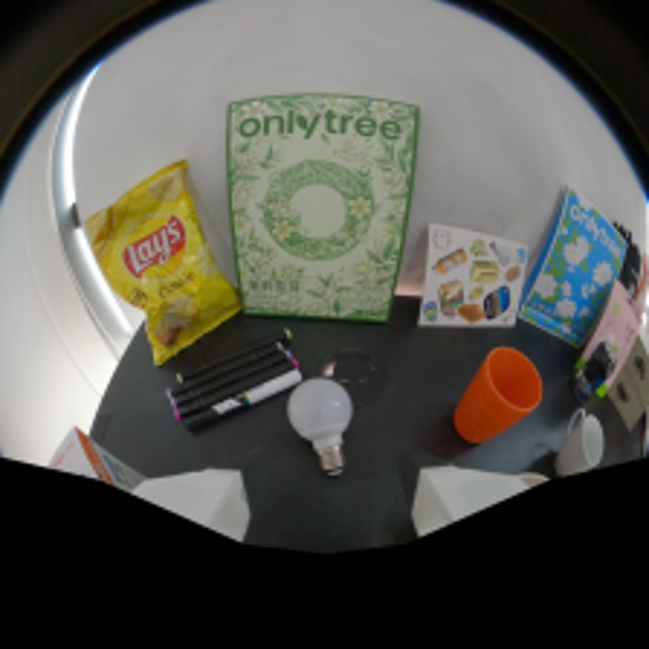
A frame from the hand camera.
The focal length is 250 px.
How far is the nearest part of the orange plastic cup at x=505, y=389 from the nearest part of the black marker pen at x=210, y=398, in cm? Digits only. 17.8
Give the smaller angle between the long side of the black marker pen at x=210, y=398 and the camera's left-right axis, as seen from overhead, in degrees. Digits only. 31
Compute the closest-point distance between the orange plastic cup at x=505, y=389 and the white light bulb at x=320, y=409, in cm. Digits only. 11.2
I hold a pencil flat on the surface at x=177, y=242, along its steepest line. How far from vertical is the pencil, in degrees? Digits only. 34
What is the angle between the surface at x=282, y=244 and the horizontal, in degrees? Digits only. 83
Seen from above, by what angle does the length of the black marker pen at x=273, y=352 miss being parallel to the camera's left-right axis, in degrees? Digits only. 32
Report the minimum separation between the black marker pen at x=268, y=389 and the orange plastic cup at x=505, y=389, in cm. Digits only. 16.8
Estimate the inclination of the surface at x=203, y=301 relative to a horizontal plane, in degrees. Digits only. 88
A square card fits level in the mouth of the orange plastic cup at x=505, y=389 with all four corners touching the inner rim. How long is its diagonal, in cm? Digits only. 6.9
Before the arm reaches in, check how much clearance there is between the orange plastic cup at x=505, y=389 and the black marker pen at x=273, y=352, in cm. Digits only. 19.8
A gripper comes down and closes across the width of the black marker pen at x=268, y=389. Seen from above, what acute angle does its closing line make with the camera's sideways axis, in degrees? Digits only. 56
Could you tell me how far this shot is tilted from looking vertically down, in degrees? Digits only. 46
